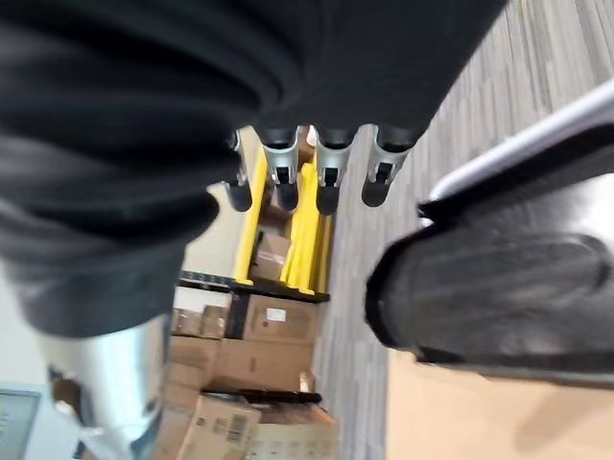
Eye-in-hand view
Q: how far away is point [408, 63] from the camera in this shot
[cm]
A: Estimated at 7.1 centimetres.
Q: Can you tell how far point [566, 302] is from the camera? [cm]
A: Somewhere near 17.6 centimetres.
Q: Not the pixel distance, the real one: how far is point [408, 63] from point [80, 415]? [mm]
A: I'd say 113 millimetres.
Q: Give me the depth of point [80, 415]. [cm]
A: It's 7.3 centimetres away.
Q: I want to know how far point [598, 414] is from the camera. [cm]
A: Approximately 15.3 centimetres.
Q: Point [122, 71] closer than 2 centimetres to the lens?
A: no
